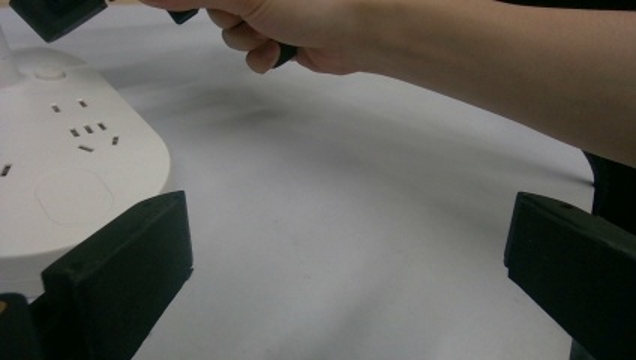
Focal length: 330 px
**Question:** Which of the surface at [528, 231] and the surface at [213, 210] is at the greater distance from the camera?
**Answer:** Of the surface at [528, 231] and the surface at [213, 210], the more distant from the viewpoint is the surface at [213, 210].

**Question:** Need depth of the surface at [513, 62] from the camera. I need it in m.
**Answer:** The distance from the camera to the surface at [513, 62] is 0.196 m.

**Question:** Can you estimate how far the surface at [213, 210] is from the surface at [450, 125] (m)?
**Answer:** Measured in 3D, the distance from the surface at [450, 125] to the surface at [213, 210] is 0.267 m.

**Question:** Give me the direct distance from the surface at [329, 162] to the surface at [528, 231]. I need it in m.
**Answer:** Going straight from the surface at [329, 162] to the surface at [528, 231] covers 0.177 m.

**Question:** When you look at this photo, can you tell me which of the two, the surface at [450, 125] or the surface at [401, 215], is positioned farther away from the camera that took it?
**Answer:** In this photo, of the surface at [450, 125] and the surface at [401, 215], the more distant one is the surface at [450, 125].

